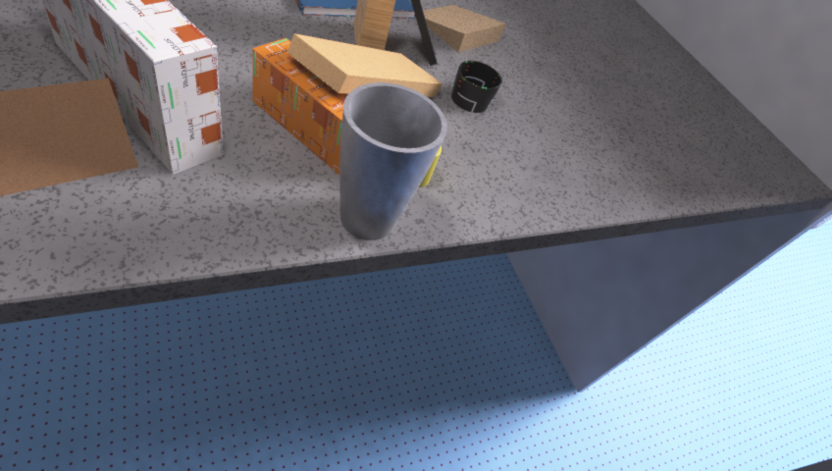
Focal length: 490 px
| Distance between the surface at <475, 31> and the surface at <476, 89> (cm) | 15.0 |
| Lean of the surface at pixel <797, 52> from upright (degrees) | 0 |
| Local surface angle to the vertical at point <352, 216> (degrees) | 8 |
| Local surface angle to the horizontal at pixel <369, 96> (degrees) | 87 |
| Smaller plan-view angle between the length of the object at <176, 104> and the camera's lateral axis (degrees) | 44 |
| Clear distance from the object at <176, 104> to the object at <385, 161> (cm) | 11.0 |
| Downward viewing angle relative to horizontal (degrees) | 49 |
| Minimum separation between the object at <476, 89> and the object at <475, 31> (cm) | 8.0 |
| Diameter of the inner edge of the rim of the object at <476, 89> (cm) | 5.4 |
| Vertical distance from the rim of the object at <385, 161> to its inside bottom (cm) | 12.0 |
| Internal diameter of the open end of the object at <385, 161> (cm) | 7.1 |
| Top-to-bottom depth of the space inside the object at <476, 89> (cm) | 3.3 |
